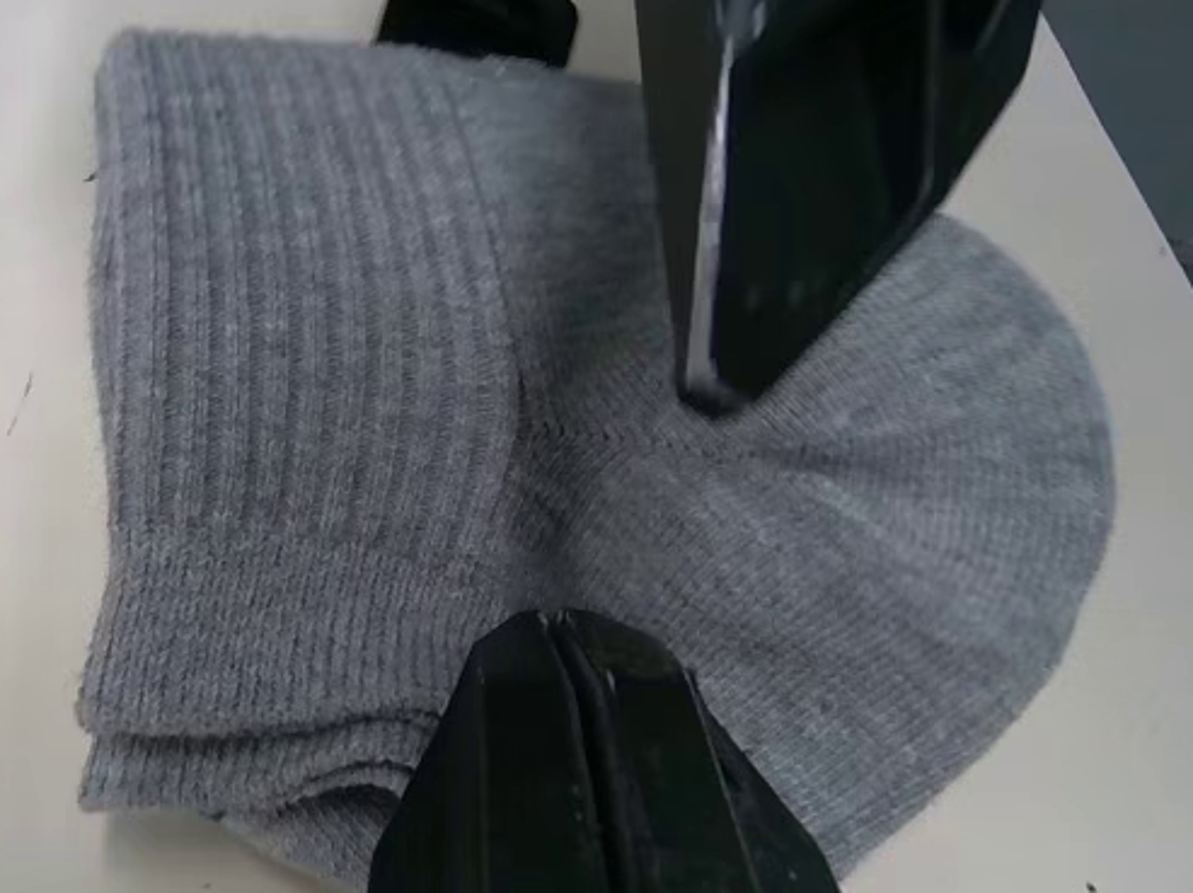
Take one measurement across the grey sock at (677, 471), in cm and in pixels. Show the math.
True size: about 10.9 cm
Edge pixels: (107, 456), (1111, 483)
Size in pixels = sqrt((1111 - 107)^2 + (483 - 456)^2) = 1004 px
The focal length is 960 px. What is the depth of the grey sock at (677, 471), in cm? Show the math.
Distance = focal length * true size / size in pixels = 960 * 10.9 / 1004 = 10.4 cm
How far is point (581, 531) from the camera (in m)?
0.100
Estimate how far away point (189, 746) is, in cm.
9.0
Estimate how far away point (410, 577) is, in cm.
9.6
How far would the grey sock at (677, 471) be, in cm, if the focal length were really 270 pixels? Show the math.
Distance = focal length * true size / size in pixels = 270 * 10.9 / 1004 = 2.9 cm
